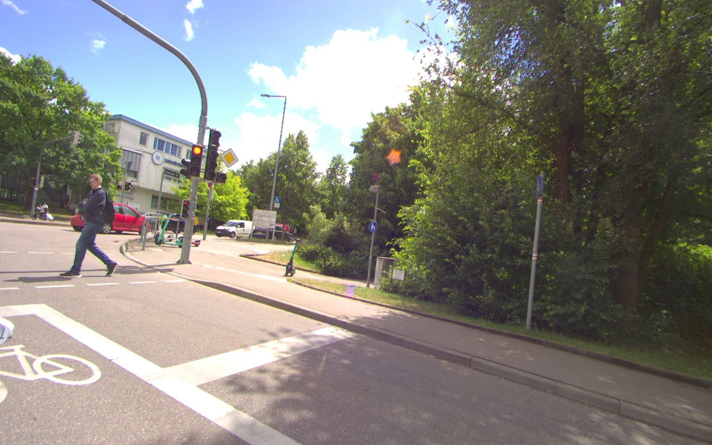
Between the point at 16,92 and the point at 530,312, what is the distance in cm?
3668

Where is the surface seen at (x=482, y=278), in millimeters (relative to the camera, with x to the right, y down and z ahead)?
(2774, 990, 8144)

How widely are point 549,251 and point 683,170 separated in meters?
2.83

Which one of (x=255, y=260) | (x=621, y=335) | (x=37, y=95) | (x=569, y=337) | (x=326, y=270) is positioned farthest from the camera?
(x=37, y=95)

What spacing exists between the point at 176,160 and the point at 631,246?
155 feet

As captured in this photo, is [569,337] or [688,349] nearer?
[569,337]

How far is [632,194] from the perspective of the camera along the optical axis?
322 inches

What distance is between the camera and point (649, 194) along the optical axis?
7647 mm

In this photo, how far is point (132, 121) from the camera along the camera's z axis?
3900 cm

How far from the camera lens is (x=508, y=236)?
7864mm

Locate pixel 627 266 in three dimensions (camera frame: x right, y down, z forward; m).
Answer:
(6.10, 0.74, 8.28)

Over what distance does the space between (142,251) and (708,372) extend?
44.5 feet

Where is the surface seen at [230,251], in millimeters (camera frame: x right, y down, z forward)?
(-6039, 848, 17341)

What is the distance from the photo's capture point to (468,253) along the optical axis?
8.43 metres

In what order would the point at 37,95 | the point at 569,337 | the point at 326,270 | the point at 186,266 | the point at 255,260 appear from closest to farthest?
1. the point at 569,337
2. the point at 186,266
3. the point at 255,260
4. the point at 326,270
5. the point at 37,95

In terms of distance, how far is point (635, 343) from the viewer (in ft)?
25.7

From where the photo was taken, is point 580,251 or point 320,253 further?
point 320,253

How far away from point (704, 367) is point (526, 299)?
3010 mm

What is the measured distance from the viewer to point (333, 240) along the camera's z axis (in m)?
21.3

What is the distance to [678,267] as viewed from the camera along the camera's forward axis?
11224 mm

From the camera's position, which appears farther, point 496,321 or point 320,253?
point 320,253

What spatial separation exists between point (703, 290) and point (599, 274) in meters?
5.01

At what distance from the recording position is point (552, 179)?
9.43 metres
